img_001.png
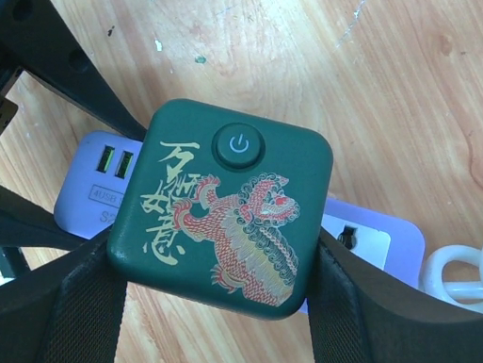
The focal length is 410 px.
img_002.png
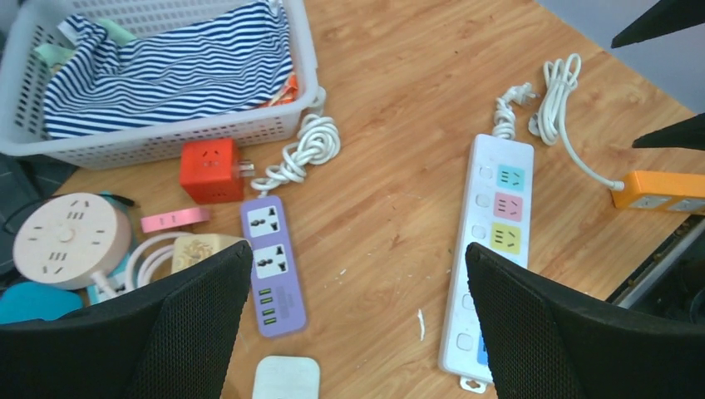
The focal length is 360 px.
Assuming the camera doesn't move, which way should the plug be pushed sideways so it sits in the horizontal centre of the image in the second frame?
Right.
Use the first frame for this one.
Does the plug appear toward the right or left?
Left.
